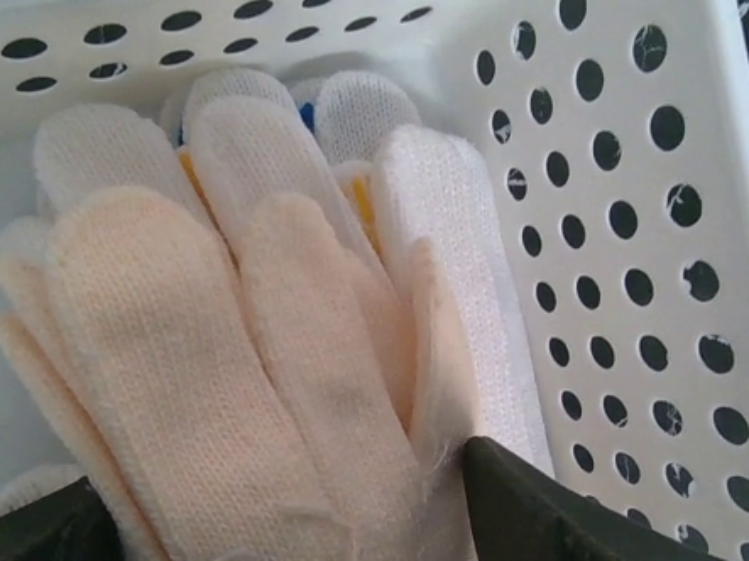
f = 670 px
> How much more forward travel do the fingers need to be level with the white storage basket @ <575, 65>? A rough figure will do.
2 inches
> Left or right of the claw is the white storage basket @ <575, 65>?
right
